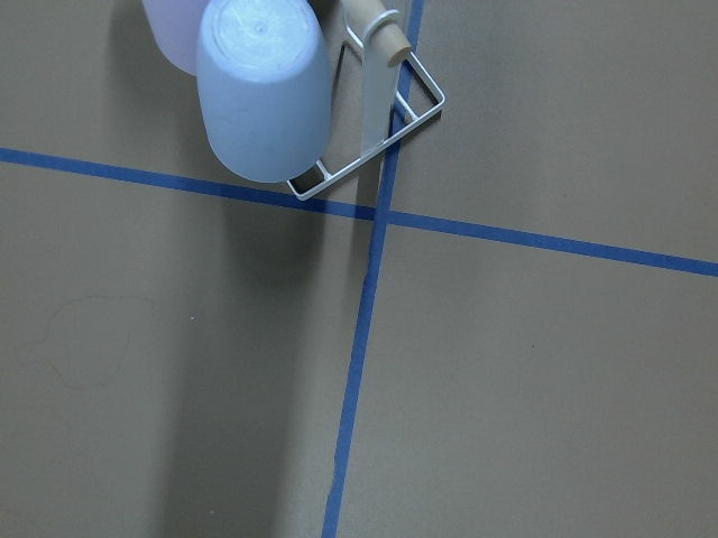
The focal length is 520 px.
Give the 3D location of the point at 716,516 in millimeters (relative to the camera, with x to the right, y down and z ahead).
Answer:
(258, 180, 372)

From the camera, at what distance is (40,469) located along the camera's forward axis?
37.4cm

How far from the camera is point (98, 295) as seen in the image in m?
0.383

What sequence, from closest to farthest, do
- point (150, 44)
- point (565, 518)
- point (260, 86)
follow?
point (260, 86) → point (565, 518) → point (150, 44)

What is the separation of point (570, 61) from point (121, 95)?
0.345 meters

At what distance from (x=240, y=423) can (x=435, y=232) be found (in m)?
0.200

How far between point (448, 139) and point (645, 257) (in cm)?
17.2

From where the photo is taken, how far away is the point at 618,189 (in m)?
0.390

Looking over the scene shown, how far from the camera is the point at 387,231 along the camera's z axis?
38.7 centimetres

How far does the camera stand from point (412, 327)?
0.381 m

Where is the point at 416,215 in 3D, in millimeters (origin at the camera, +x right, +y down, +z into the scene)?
(43, -39, 388)

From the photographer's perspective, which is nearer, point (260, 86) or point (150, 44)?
point (260, 86)

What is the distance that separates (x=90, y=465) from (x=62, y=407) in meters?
0.047

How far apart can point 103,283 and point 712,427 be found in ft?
1.510

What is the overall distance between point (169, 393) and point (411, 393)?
0.577ft

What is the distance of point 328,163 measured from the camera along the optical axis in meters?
0.391

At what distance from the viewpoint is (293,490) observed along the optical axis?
1.222ft

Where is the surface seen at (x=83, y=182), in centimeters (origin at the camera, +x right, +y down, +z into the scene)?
(-20.8, -6.4, 38.9)

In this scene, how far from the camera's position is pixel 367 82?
25.9 cm

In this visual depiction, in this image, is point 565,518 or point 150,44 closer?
point 565,518

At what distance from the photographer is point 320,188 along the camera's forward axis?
0.380 m

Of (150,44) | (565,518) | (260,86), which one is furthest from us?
(150,44)

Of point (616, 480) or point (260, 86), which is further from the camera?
point (616, 480)
